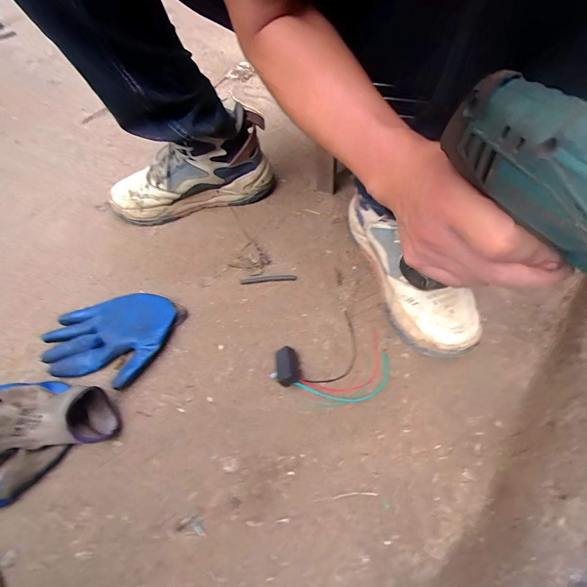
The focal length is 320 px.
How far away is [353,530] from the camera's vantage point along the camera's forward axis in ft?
1.089

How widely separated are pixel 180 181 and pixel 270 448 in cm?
41.3

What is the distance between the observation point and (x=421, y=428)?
14.83 inches

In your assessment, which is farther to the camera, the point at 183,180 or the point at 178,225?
the point at 178,225

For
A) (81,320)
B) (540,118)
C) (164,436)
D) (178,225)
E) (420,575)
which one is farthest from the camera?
(178,225)

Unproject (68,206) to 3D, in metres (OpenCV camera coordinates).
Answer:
(-0.428, -0.165, 0.610)

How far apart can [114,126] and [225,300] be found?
22.80 inches

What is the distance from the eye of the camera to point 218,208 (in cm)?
57.6

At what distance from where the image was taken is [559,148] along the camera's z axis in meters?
0.144

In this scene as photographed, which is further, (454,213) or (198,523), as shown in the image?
(198,523)

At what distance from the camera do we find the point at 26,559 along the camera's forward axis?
1.096 feet

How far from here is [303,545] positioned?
32.7 centimetres

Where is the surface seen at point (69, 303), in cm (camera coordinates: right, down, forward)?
(-35.6, 1.6, 50.9)

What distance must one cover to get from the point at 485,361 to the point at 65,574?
0.527m

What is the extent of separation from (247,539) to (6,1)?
5.100 feet

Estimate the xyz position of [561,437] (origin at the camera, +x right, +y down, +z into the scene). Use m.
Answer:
(0.251, 0.135, 0.300)

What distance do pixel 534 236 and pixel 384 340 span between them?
0.274 meters

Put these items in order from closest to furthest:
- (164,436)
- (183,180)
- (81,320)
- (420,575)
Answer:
1. (420,575)
2. (164,436)
3. (81,320)
4. (183,180)

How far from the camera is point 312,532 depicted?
0.333 m

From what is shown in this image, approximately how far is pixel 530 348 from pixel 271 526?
0.378 m

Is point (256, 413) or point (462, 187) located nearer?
point (462, 187)

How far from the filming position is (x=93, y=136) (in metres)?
0.716

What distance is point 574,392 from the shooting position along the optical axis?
322 millimetres
